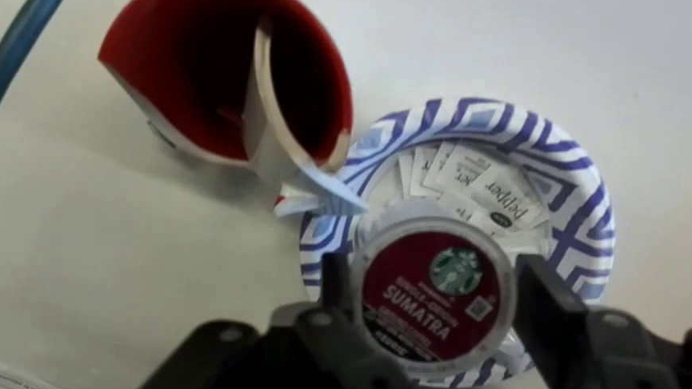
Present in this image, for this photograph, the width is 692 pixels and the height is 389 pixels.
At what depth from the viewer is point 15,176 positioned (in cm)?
32.6

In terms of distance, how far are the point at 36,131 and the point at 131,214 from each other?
6.7cm

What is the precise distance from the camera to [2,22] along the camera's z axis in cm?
30.2

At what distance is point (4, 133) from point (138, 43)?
0.532ft

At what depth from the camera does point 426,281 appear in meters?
0.155

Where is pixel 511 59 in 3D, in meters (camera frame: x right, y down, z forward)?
(0.080, -0.065, 0.293)

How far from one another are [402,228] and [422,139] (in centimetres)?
14.0

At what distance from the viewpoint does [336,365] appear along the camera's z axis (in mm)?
100

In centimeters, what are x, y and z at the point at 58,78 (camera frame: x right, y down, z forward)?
(-15.2, -6.1, 30.9)

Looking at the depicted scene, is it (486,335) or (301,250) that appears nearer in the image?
(486,335)

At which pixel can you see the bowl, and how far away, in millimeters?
(594, 234), 277 millimeters

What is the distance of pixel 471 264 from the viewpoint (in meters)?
0.156

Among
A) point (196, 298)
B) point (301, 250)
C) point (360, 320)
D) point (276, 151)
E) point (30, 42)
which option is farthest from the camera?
point (196, 298)

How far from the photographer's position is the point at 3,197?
330 millimetres

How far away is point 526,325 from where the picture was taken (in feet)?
0.511

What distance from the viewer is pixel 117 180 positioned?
0.322 metres

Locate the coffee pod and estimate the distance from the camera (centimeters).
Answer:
[435, 294], 15.5 centimeters

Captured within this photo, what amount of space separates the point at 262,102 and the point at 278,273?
141 millimetres

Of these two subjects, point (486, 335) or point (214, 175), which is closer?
point (486, 335)
